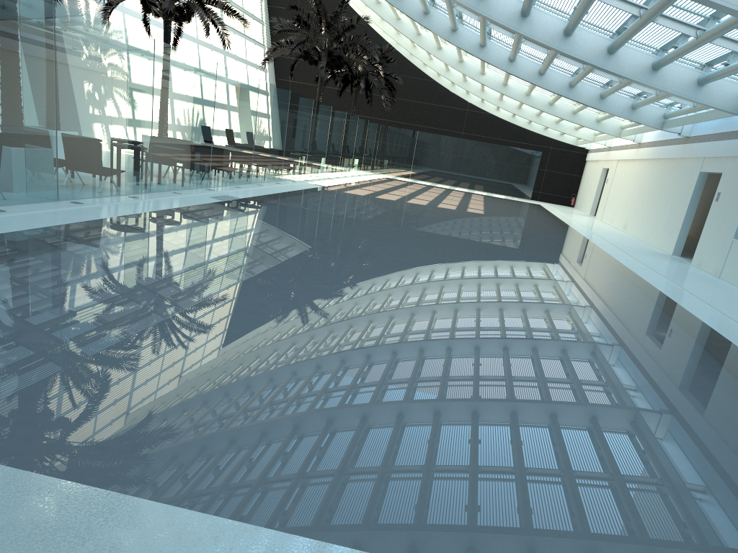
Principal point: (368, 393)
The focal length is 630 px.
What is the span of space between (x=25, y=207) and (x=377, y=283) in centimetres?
501

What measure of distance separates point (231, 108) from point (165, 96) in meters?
3.40

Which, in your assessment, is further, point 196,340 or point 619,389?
point 619,389

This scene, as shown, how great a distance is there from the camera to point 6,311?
4709 mm

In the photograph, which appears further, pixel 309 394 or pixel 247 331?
pixel 247 331

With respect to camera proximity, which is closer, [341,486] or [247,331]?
[341,486]

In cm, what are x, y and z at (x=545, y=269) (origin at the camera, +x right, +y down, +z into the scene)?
(318, -223, 1134)

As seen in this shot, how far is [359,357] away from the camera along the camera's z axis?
5030 millimetres

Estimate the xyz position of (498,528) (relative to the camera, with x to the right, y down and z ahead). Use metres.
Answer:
(0.61, 0.64, 2.98)

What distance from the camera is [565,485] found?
3.52 metres

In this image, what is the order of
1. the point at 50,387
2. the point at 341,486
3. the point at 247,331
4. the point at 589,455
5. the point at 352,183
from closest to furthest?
the point at 341,486
the point at 50,387
the point at 589,455
the point at 247,331
the point at 352,183

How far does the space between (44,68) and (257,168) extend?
9.32 m

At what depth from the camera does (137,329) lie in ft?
15.8

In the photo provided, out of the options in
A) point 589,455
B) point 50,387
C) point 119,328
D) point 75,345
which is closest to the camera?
point 50,387

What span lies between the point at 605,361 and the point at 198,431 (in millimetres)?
4260

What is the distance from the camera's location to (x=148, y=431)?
3.32 m

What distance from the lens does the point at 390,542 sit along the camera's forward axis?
2.74 meters

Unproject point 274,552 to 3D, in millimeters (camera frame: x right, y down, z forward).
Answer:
(-379, 643, 2533)

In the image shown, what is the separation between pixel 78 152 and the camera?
9.71 metres

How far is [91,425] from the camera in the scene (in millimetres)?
3285

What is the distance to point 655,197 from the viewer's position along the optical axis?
67.9ft

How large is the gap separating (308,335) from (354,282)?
2467 millimetres

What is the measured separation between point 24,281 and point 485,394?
13.4ft
